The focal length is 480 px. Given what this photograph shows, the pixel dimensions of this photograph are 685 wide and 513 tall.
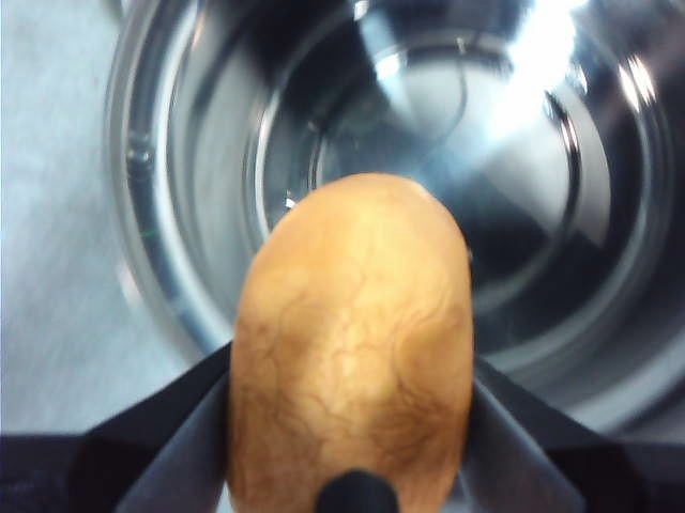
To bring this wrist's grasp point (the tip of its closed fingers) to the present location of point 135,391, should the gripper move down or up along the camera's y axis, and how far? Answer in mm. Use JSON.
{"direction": "down", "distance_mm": 66}

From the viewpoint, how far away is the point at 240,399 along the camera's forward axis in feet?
0.31

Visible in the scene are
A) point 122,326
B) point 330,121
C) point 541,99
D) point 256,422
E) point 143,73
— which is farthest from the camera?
point 122,326

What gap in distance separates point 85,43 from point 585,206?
34.6 centimetres

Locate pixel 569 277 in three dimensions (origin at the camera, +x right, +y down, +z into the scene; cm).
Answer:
(11.9, 1.2, 26.3)

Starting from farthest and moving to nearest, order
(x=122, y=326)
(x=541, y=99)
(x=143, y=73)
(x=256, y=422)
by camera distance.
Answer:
(x=122, y=326)
(x=541, y=99)
(x=143, y=73)
(x=256, y=422)

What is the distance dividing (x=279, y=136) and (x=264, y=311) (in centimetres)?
20.3

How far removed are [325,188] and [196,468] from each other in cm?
6.3

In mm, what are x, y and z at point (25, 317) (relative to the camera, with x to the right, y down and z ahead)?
(-230, 45, 342)

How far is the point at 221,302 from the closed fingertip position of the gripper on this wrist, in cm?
9.3

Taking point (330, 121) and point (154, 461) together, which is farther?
point (330, 121)

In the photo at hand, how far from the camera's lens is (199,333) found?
0.19 metres

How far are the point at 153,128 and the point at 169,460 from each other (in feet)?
0.56

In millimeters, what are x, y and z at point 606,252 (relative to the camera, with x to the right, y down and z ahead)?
(137, -1, 260)

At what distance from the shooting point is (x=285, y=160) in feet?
0.92

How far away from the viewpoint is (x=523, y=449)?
85 mm

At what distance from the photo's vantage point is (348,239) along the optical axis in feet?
0.30

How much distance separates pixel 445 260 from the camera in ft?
0.32

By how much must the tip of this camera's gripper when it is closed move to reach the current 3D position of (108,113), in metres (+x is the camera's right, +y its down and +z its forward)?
(-0.104, -0.087, 0.075)

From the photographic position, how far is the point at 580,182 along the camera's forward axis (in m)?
0.26

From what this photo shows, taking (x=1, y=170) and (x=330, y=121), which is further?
(x=1, y=170)

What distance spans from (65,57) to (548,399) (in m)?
0.38

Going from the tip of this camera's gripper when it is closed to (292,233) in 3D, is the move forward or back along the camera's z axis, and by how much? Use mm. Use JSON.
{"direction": "back", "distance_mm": 35}

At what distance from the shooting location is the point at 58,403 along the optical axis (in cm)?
33.4

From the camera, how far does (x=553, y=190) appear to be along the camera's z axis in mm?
265

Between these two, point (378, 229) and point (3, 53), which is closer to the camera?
point (378, 229)

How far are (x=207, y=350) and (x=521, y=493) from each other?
0.14m
